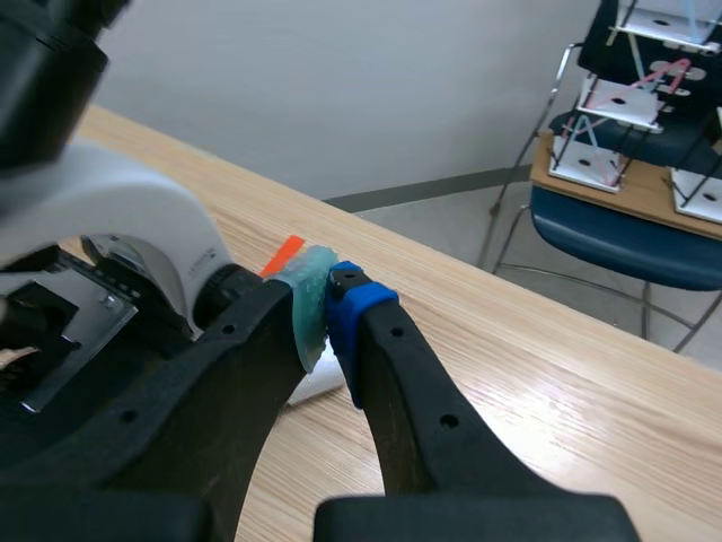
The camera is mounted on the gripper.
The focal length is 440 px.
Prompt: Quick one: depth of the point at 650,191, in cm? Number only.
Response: 100.6

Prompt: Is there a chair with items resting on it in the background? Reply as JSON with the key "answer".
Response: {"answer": "yes"}

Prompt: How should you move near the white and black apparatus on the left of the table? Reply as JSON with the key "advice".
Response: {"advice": "Move slowly and keep your gripper from bumping it, as it looks like delicate equipment."}

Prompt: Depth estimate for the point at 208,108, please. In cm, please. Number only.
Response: 108.5

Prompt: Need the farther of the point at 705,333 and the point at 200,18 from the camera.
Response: point at 705,333

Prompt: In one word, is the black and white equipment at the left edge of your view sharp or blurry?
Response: Blurry

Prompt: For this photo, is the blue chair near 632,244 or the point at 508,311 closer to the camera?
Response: point at 508,311

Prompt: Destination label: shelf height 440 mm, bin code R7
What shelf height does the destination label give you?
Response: The label gives a shelf height of 440 mm.

